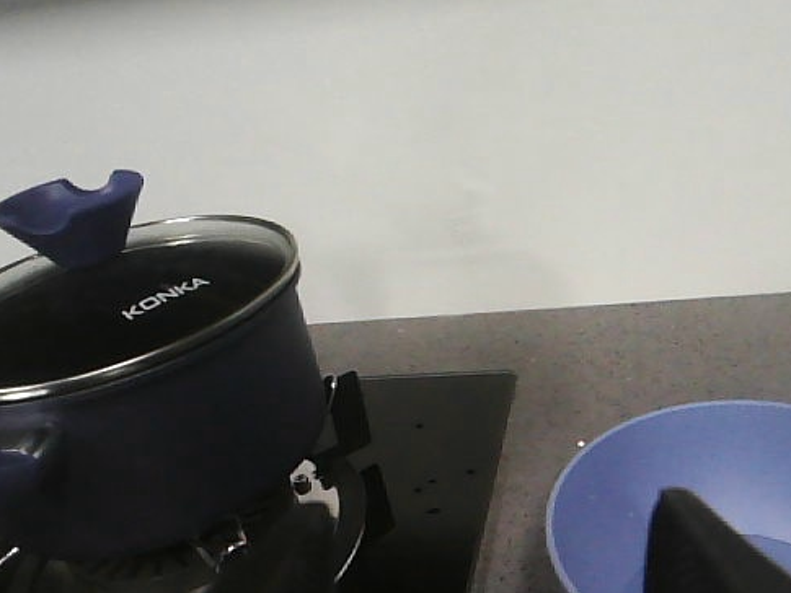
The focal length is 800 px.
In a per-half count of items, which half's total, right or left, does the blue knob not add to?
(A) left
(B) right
B

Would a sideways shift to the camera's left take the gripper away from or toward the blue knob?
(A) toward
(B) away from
A

